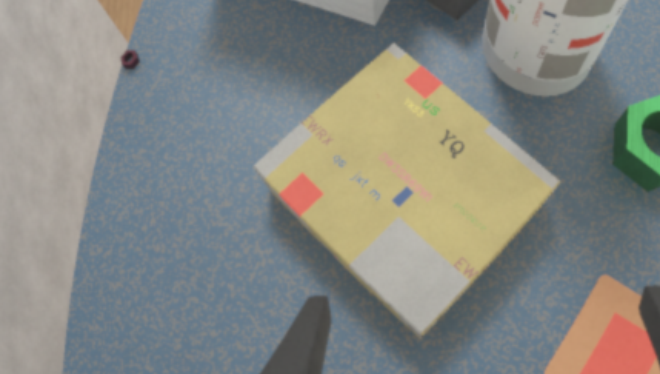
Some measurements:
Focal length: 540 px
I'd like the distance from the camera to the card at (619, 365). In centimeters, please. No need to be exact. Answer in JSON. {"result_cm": 20}
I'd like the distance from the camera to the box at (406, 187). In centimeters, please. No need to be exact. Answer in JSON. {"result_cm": 21}
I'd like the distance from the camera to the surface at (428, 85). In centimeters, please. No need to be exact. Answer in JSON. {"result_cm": 23}
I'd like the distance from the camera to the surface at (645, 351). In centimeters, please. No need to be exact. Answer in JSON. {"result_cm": 20}
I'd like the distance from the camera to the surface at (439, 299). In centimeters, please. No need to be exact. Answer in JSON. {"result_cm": 20}
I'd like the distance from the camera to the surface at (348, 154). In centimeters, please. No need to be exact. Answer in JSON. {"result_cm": 22}
